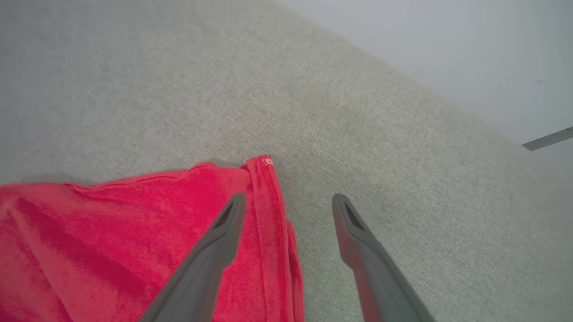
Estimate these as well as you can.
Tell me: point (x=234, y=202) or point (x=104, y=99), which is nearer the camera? Point (x=234, y=202).
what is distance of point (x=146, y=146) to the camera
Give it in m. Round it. 0.19 m.
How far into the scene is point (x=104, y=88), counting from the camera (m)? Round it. 0.20 m.
